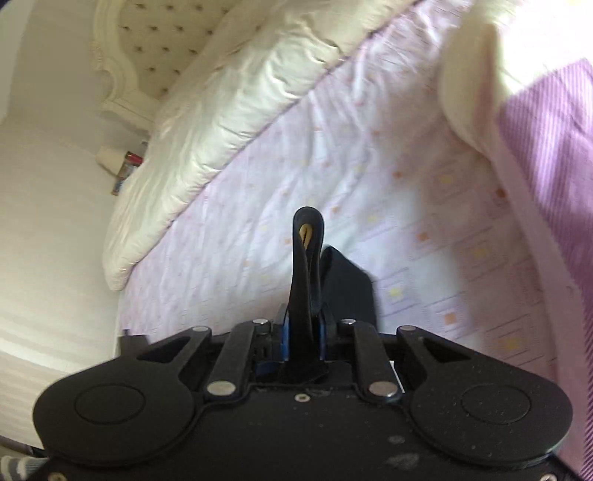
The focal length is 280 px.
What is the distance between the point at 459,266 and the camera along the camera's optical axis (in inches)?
7.79

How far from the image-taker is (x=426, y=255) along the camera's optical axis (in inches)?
8.78

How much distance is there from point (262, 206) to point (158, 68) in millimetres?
1566

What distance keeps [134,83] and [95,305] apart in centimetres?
150.4

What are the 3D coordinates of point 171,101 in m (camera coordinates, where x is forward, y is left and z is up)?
(1.241, 0.727, 0.771)

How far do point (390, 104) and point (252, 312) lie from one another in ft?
1.087

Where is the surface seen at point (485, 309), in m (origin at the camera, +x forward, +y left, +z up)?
(0.171, -0.136, -0.050)

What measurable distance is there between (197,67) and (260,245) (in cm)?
124.2

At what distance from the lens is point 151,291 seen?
27.86 inches

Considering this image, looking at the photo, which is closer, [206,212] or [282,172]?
[282,172]

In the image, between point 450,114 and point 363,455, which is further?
point 450,114

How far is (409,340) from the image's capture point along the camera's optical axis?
0.080m

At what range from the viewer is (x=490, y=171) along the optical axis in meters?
0.198

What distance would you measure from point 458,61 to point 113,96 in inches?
80.09

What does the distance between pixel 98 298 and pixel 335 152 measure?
6.287ft

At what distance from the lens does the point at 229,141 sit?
0.544 metres

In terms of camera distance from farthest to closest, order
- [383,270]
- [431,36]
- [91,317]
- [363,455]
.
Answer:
[91,317] → [431,36] → [383,270] → [363,455]

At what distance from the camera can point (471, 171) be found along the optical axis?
0.212m

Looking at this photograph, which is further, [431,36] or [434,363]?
[431,36]

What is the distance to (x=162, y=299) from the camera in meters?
0.626

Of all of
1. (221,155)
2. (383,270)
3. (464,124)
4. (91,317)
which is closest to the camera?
(464,124)

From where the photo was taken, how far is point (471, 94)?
150 millimetres

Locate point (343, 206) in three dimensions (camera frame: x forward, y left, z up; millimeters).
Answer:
(312, -45, 42)
